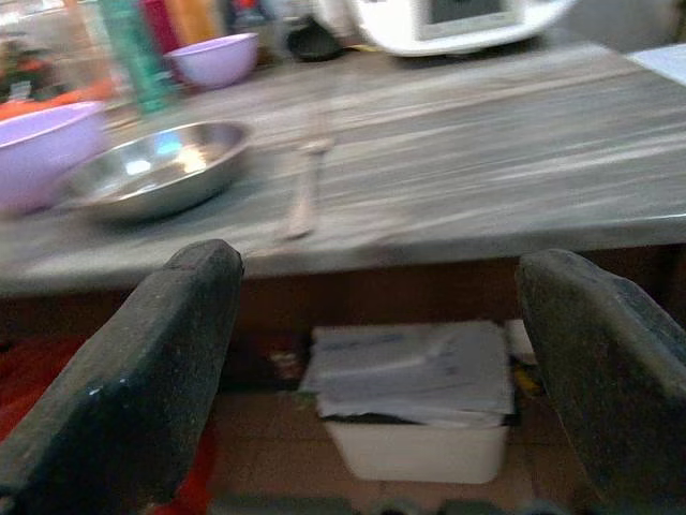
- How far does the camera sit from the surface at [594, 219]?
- approximately 8.3 inches
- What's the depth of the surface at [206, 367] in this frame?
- approximately 3.1 inches
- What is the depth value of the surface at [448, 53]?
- approximately 21.1 inches
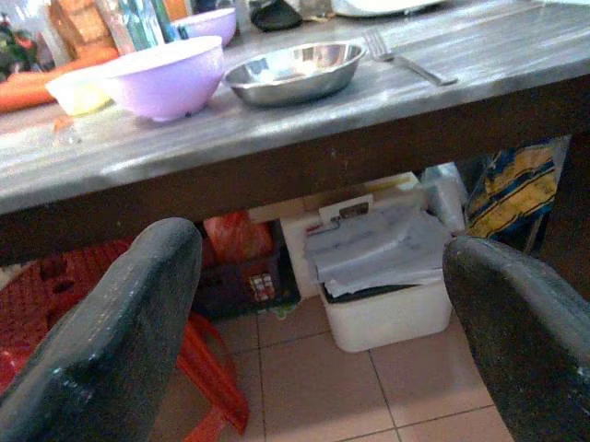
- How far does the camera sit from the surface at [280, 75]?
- approximately 17.7 inches
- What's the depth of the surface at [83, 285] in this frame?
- approximately 24.4 inches
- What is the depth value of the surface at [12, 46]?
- approximately 28.5 inches
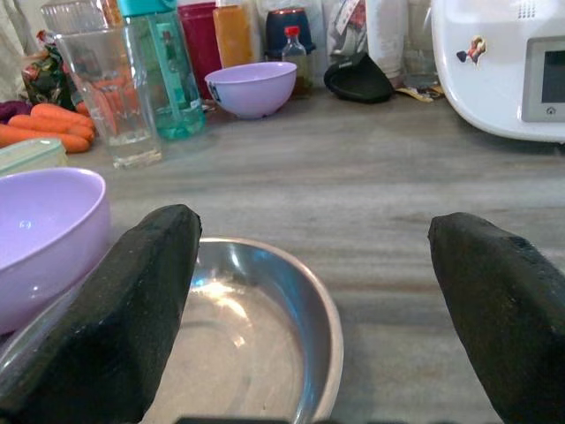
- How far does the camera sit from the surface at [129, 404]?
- approximately 2.5 inches
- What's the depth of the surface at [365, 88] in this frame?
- approximately 21.1 inches
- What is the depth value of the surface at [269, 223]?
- approximately 11.2 inches
